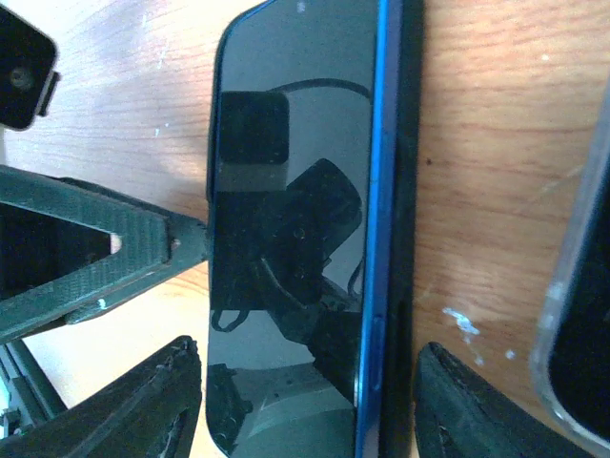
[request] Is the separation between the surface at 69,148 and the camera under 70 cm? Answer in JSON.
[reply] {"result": true}
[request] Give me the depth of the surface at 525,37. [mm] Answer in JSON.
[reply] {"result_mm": 82}
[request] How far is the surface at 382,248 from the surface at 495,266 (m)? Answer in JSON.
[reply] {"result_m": 0.026}
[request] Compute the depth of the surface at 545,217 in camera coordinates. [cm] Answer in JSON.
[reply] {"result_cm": 8.0}
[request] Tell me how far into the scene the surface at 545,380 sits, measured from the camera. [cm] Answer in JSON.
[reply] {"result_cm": 7.2}
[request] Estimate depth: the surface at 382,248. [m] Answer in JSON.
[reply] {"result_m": 0.093}
